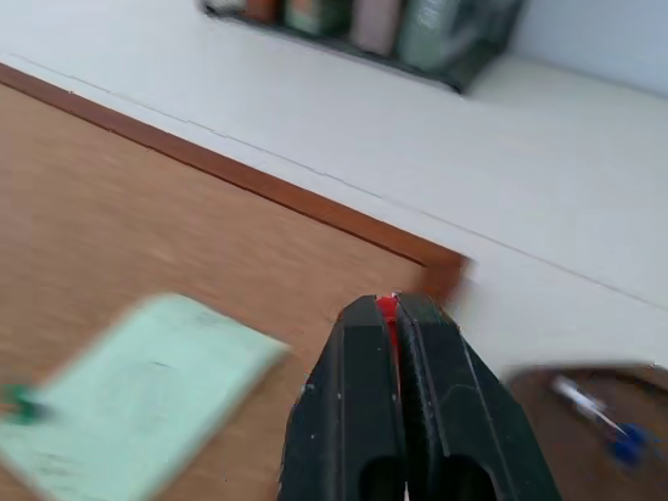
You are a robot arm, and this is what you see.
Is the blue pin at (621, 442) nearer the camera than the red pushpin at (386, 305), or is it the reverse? The red pushpin.
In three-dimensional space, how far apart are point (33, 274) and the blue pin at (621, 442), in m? Around 0.219m.
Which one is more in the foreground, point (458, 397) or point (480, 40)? Point (458, 397).
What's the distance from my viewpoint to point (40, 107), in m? Around 0.283m.
